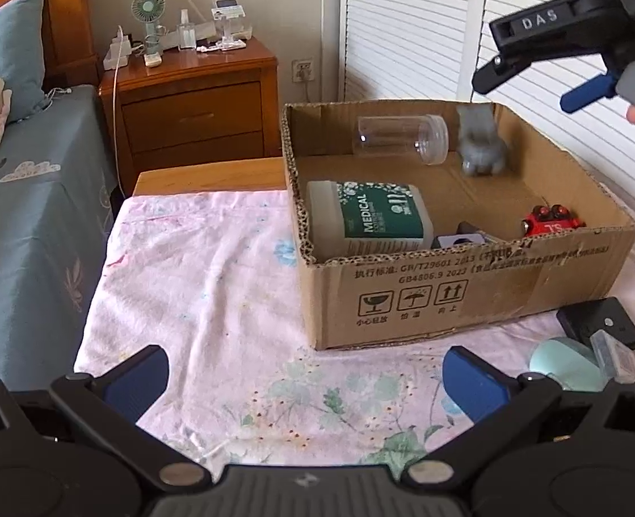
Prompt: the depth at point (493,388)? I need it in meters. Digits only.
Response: 0.099

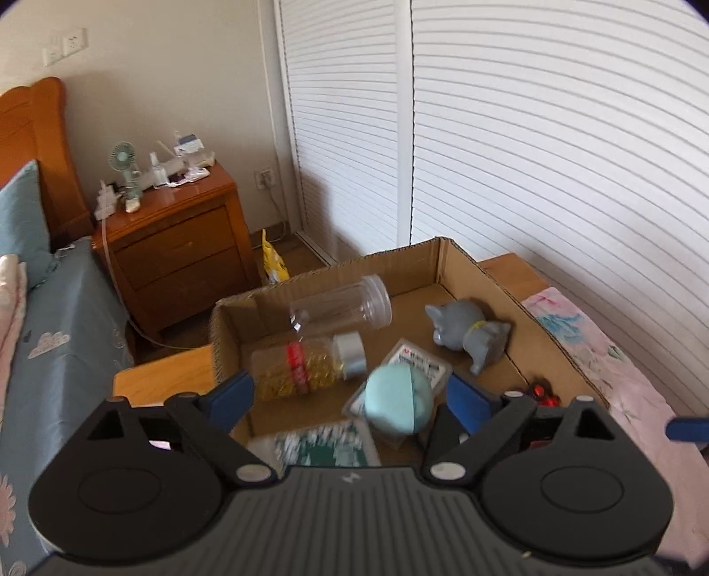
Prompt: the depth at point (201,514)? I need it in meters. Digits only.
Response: 0.045

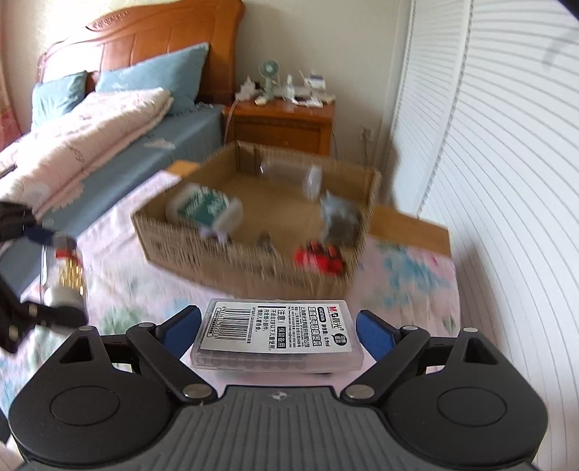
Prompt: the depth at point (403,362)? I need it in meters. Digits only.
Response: 0.066

